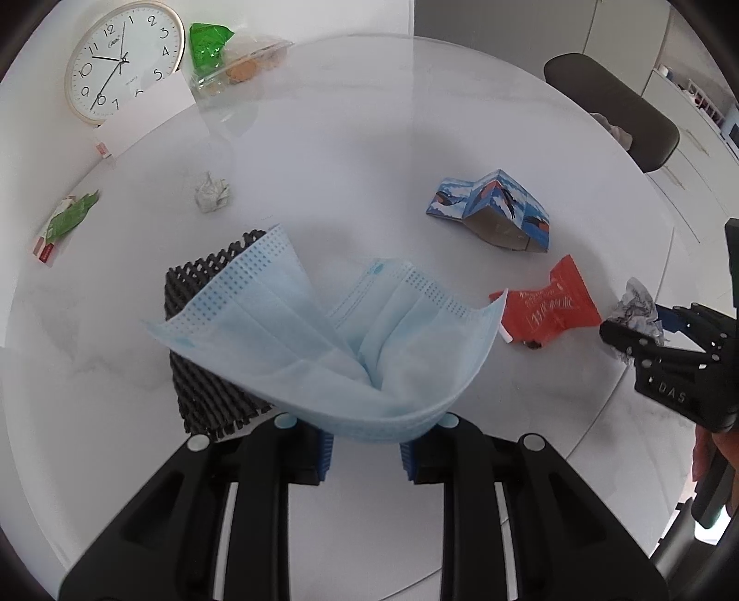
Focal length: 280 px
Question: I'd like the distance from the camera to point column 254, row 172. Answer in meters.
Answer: 0.254 m.

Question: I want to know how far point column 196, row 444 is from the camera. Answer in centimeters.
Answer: 6.2 cm.

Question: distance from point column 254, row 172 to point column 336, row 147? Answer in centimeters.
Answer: 8.8 cm.

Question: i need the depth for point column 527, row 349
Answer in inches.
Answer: 6.8 in.

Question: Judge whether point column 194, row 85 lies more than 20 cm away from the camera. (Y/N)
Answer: Y.

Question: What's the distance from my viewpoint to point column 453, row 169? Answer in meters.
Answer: 0.241 m.

